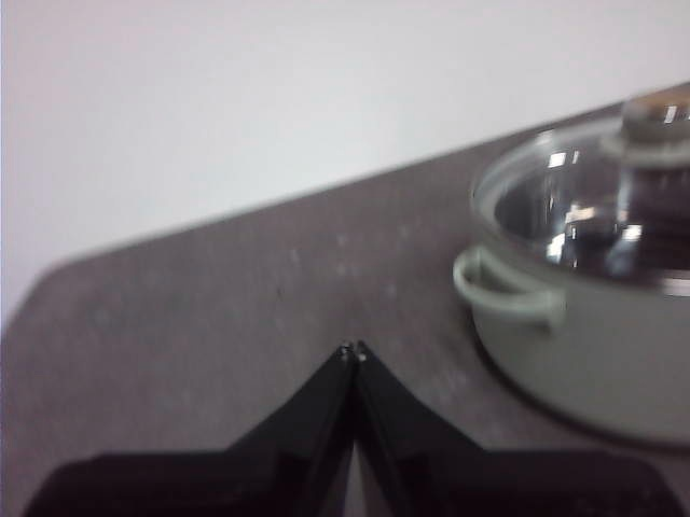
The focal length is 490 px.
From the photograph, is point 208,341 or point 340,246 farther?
point 340,246

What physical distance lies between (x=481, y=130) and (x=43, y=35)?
662mm

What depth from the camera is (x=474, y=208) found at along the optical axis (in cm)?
33.5

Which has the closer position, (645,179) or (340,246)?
(645,179)

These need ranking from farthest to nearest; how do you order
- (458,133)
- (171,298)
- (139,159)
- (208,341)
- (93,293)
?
(458,133), (139,159), (93,293), (171,298), (208,341)

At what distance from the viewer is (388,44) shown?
0.745m

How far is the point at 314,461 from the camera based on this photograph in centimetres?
7.7

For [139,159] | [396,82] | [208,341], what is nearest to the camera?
[208,341]

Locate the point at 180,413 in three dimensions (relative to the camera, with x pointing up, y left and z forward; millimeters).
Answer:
(-129, 144, 411)

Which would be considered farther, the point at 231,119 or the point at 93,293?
the point at 231,119

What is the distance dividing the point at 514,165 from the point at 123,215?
0.585 m

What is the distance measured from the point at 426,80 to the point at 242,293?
47.0cm

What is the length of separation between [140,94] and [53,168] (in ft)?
0.523

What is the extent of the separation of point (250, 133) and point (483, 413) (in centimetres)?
55.1

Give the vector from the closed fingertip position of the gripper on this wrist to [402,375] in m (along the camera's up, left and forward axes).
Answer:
(-0.068, -0.041, 0.267)

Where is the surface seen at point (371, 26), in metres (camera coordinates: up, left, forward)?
(0.344, -0.028, 0.726)

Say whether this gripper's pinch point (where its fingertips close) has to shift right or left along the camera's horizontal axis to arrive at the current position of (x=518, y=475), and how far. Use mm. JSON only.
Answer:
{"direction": "right", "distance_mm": 18}

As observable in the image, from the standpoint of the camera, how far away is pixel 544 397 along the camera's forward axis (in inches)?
12.50

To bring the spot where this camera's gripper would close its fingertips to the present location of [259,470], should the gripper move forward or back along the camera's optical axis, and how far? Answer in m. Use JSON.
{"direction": "back", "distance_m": 0.078}

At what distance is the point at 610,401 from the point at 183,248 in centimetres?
56.4

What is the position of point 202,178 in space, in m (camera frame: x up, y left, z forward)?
(0.124, 0.230, 0.749)

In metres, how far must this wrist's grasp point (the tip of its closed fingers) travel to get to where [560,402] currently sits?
0.225

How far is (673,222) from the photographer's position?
0.337m

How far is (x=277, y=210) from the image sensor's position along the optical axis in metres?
0.732

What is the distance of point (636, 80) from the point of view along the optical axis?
893mm

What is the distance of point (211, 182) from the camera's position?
2.483ft

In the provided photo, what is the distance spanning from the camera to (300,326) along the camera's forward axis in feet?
1.575
